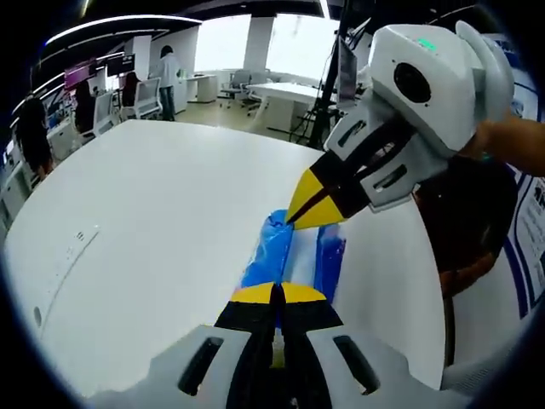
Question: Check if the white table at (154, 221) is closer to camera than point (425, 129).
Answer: No

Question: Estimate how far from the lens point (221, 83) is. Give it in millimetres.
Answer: 3737 mm

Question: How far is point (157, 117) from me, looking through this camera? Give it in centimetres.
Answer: 239.2 cm

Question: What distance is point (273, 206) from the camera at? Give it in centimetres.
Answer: 27.8 cm

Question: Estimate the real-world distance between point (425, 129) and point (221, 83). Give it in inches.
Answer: 197.7 in

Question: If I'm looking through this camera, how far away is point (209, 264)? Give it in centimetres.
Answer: 19.1 cm

